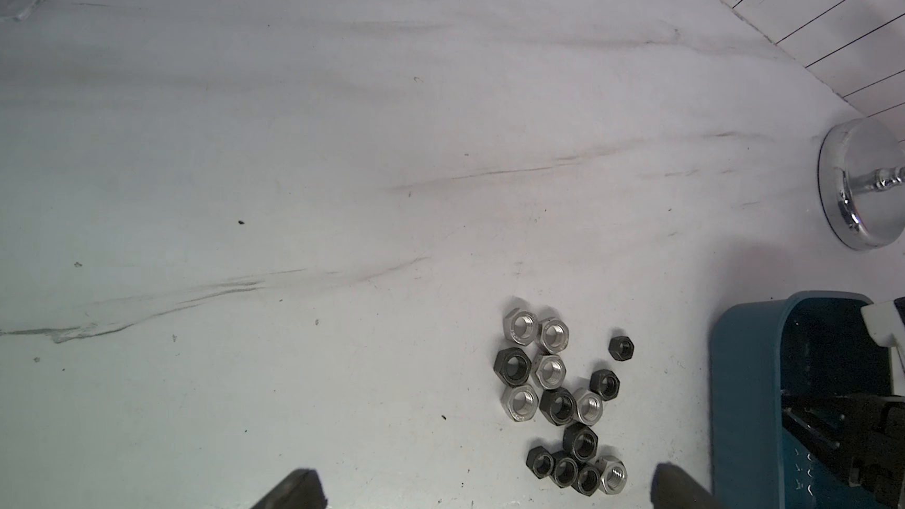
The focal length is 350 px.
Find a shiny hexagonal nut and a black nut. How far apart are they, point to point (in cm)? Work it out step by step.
Shiny hexagonal nut: pixel (610, 466), depth ≈ 27.8 cm
Black nut: pixel (512, 365), depth ≈ 26.1 cm
Offset in the image plane ≈ 11.1 cm
Depth offset = 27.8 − 26.1 = 1.7 cm
Straight-line distance = √(offset in the image plane² + depth offset²) = √(11.1² + 1.7²) = 11.2 cm
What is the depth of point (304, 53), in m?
0.224
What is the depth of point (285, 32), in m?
0.220
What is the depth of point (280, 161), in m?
0.215
